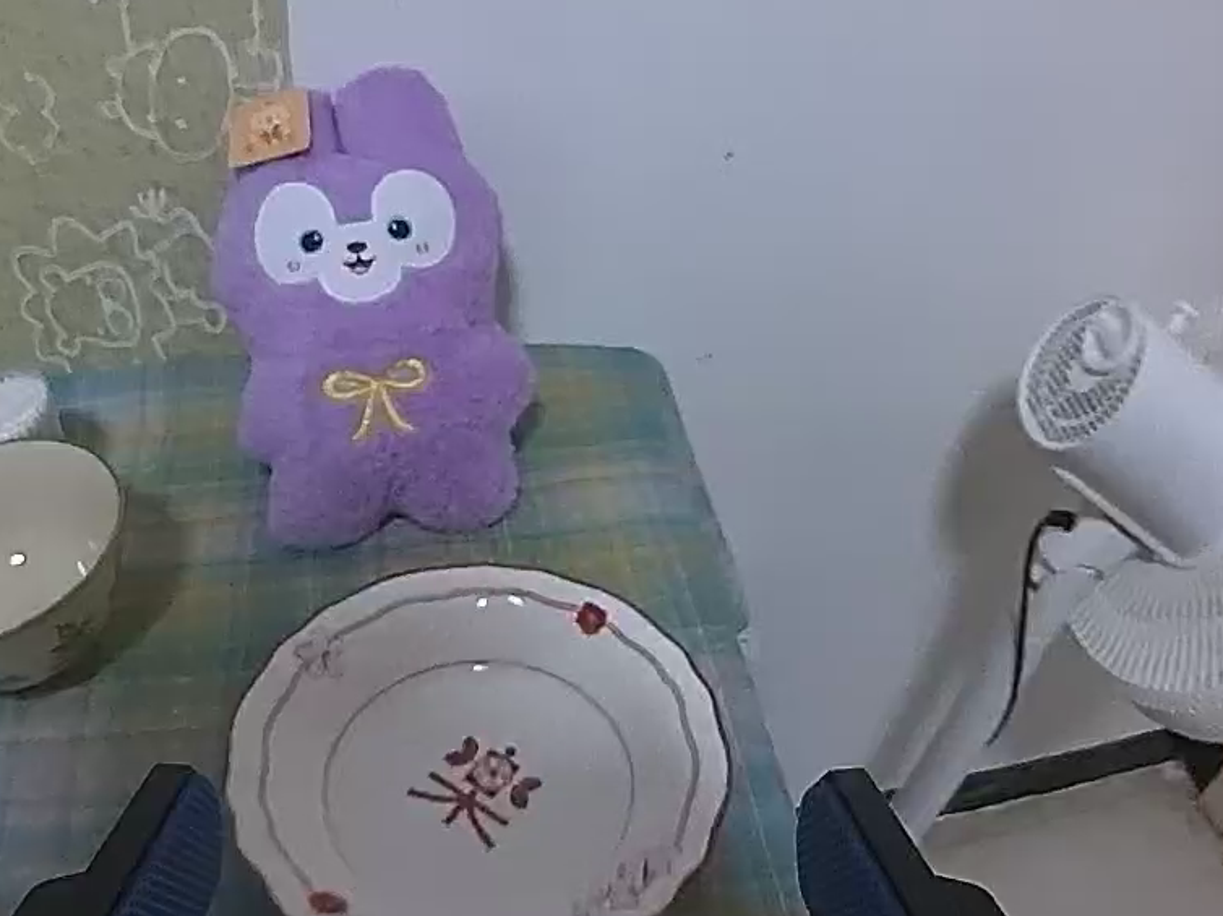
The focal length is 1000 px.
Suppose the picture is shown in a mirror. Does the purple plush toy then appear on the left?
No.

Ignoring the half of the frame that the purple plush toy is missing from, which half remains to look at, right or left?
Left.

